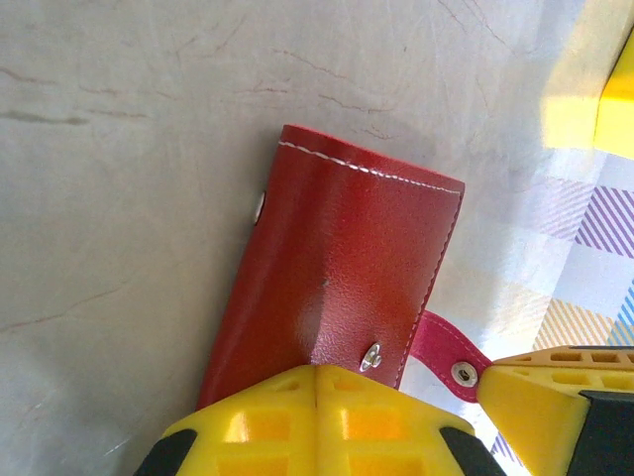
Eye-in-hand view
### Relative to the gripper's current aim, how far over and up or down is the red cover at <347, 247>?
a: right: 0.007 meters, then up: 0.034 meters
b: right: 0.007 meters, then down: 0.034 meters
a

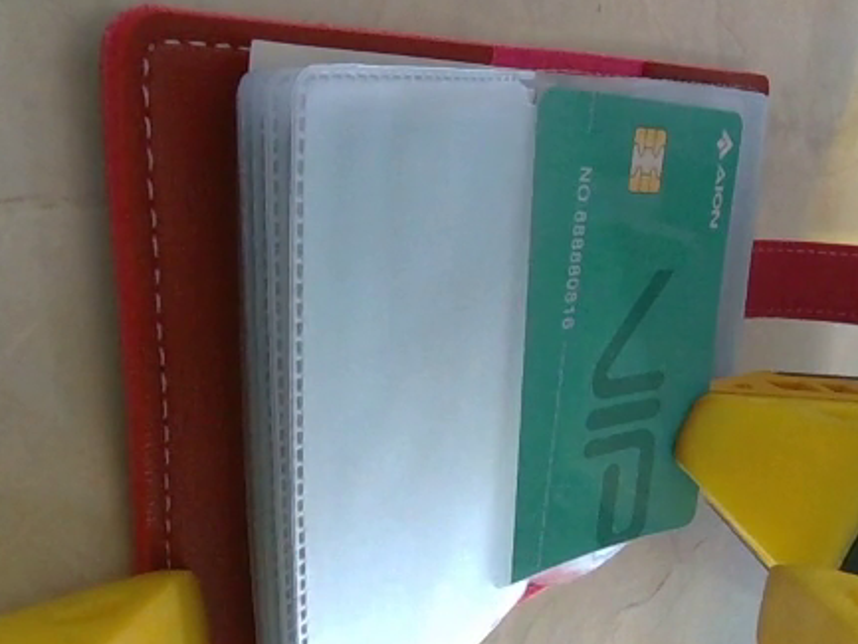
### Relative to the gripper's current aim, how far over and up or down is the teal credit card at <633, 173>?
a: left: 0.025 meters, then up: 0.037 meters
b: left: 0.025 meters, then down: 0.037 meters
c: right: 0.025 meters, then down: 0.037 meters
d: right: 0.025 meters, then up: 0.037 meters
d

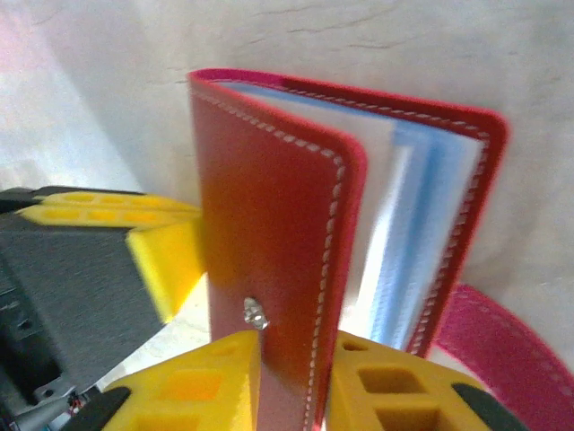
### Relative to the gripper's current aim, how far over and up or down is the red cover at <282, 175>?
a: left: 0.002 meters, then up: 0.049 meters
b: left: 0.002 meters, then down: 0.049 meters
a

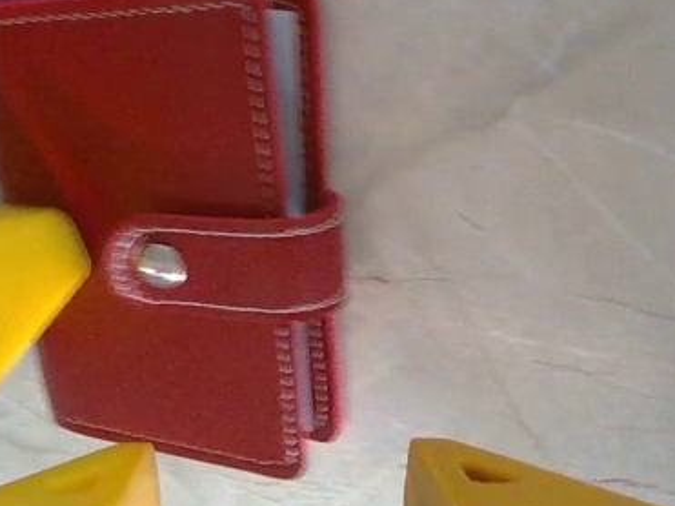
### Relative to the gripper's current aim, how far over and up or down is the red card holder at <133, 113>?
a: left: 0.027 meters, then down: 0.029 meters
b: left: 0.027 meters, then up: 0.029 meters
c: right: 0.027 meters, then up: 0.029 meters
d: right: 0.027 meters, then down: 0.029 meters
b

